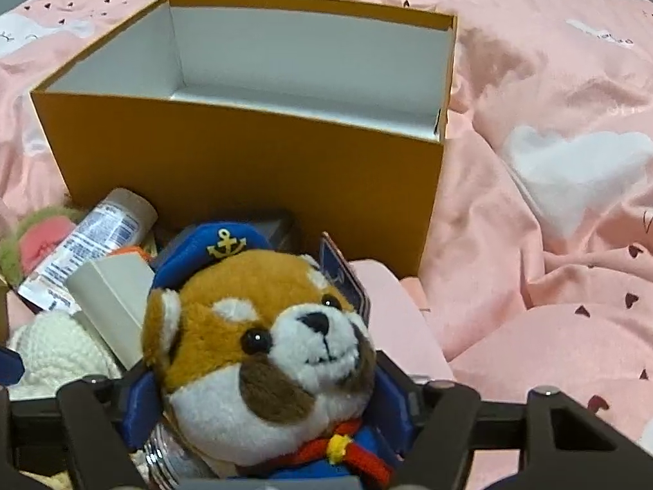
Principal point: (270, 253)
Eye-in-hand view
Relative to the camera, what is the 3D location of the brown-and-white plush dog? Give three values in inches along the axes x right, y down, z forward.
(-0.1, 1.0, 4.6)
